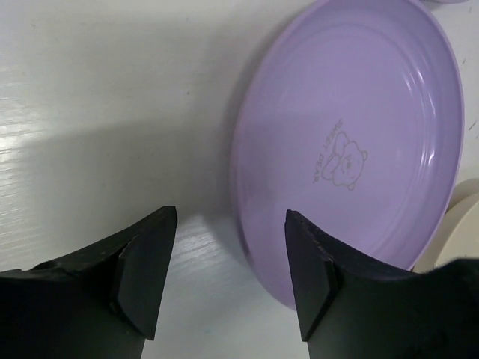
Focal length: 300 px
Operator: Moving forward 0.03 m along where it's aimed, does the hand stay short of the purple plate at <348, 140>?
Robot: yes
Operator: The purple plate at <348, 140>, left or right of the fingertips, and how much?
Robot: right: 8.0 cm
